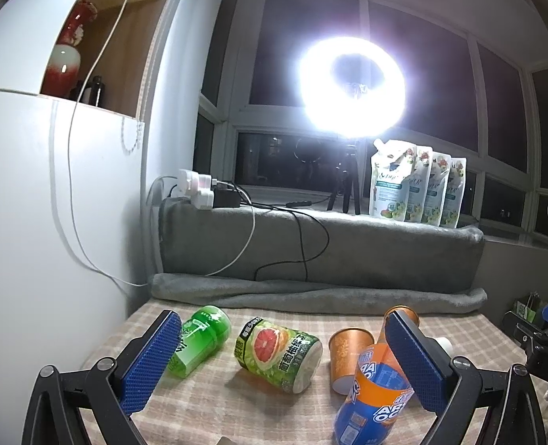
what is distance of the green cup at (197,340) to the camera
(in metres) Digits only.
0.288
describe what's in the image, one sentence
A gripper with blue-padded fingers faces a table with a green can lying down, a fruit-print can, copper-orange cups and an orange-and-blue can, with pouches and a lit ring light by dark windows behind.
What's the difference between how far the point at (479,135) is and how far the grapefruit-print cup at (278,354) is from the camera? (in metres) Digits only.
0.850
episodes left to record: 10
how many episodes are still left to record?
There are 10 episodes left to record.
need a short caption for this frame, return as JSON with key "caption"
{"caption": "Gripper view of cans and cups on a table under a bright ring light"}
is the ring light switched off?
No, it's on.
